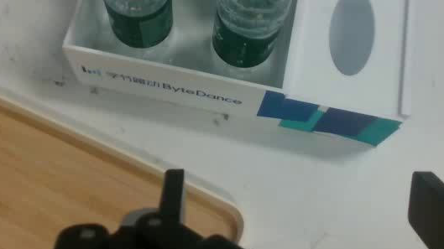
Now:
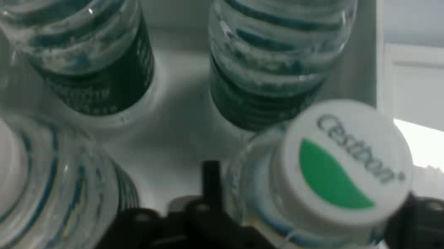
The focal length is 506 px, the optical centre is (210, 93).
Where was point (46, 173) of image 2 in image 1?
out of view
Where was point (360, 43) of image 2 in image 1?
out of view
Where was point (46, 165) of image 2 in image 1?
out of view
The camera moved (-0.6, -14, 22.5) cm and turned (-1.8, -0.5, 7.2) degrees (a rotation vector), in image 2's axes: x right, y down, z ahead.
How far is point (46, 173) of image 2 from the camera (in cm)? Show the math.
Match in image 1: out of view, so can't triangulate
Depth by eye ≈ 15.1 cm
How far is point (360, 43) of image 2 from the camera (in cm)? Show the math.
Match in image 1: out of view, so can't triangulate
Depth by eye ≈ 27.1 cm
